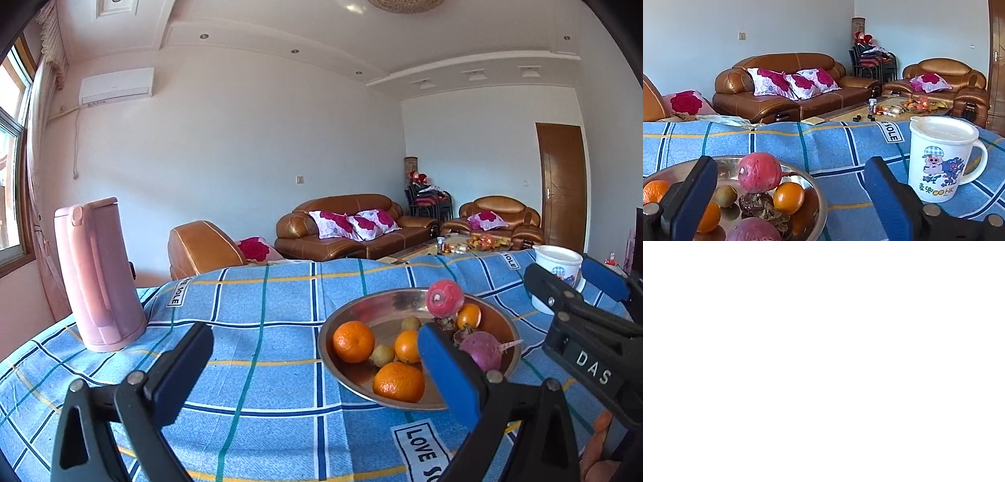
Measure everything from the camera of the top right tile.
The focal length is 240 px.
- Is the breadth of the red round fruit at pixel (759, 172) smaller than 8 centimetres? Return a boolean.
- true
